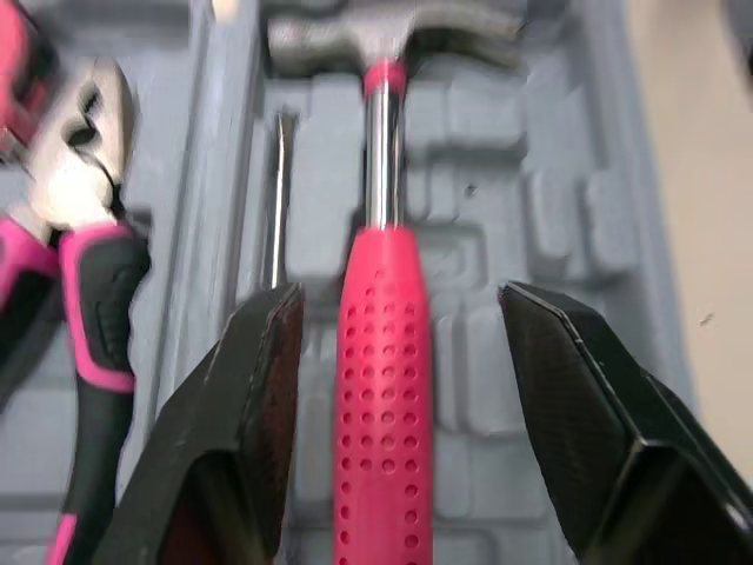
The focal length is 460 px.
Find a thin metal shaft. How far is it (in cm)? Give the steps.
Position in the image: (385, 194)
Edges: (366, 156), (402, 156)
Span in the image = 402 - 366 = 36 px
Actual span ≈ 1.0 cm
Distance = focal length × actual span / span in the image = 460 × 1.0 / 36 = 12.8 cm
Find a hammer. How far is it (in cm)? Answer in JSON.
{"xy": [382, 485], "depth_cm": 9.9}
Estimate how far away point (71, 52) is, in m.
0.145
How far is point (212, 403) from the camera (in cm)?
6.1
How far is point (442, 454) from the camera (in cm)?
11.5
